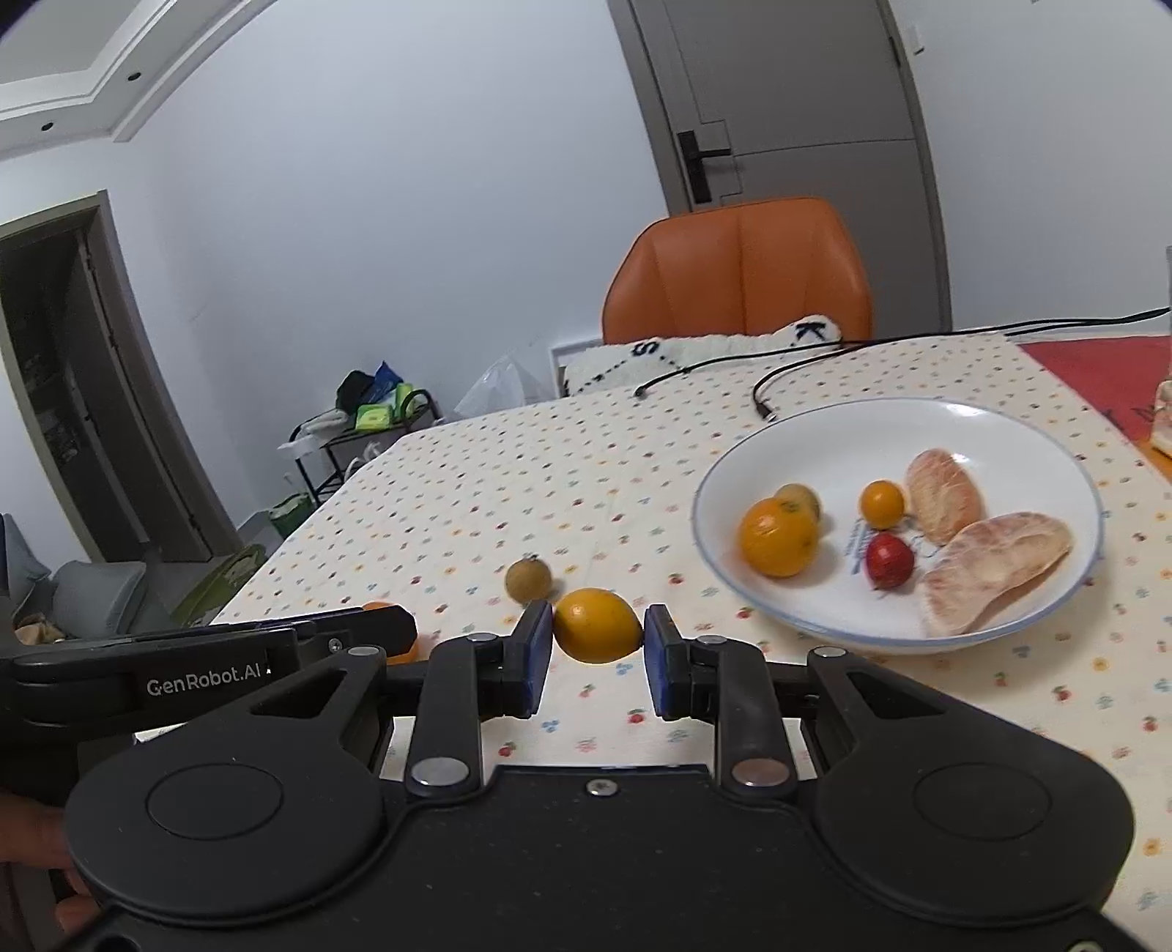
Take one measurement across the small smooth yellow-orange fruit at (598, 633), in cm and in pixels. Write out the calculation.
Real span ~ 1.9 cm
Endpoints: (598, 589), (598, 663)
Span in pixels = 663 - 589 = 74 px
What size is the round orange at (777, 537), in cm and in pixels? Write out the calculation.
Real span ~ 3.5 cm
Endpoints: (770, 576), (784, 500)
Span in pixels = sqrt((784 - 770)**2 + (576 - 500)**2) = 77 px
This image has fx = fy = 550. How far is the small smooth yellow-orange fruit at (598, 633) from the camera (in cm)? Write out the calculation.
Depth = focal length * real span / span in pixels = 550 * 1.9 / 74 = 14.1 cm
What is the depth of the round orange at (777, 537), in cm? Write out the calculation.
Depth = focal length * real span / span in pixels = 550 * 3.5 / 77 = 25.0 cm
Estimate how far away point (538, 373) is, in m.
1.81
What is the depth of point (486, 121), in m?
1.46
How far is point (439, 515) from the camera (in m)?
0.42
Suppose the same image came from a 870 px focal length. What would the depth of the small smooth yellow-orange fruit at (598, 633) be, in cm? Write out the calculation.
Depth = focal length * real span / span in pixels = 870 * 1.9 / 74 = 22.3 cm
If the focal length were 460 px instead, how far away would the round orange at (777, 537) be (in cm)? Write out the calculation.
Depth = focal length * real span / span in pixels = 460 * 3.5 / 77 = 20.9 cm
